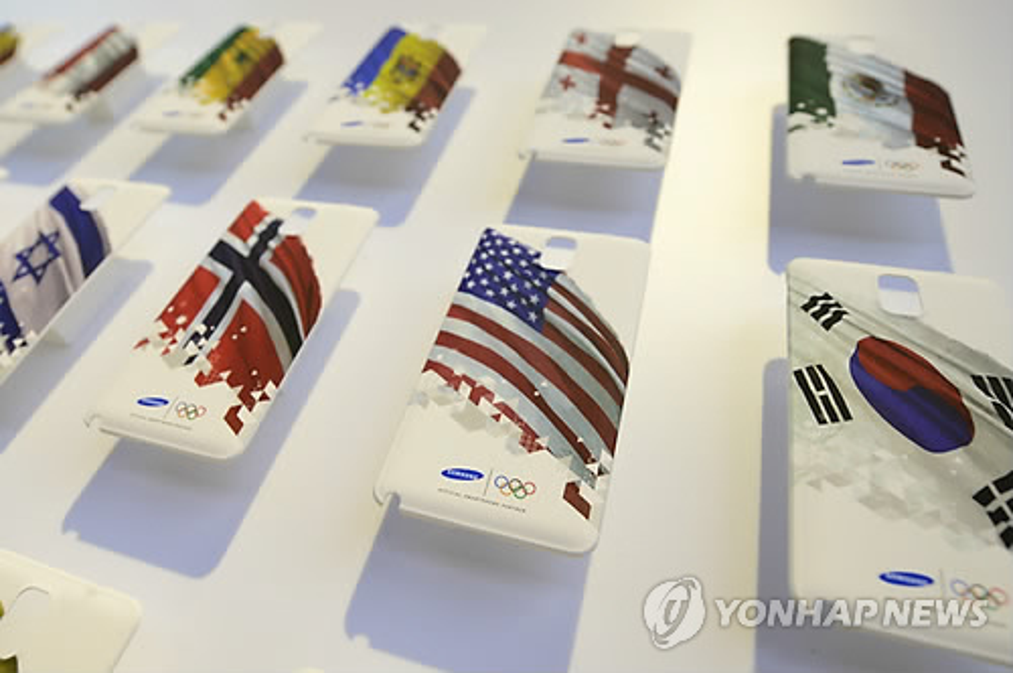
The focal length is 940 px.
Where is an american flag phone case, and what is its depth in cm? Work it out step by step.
Location: (525, 388)
Endpoints: (477, 526), (582, 234)
Apparent size = √((582 − 477)² + (526 − 234)²) = 310 px
Actual size ≈ 12.0 cm
Depth = focal length × actual size ÷ apparent size = 940 × 12.0 ÷ 310 = 36.4 cm
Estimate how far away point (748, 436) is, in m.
0.383
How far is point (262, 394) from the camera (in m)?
0.375
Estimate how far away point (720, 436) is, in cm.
38.4
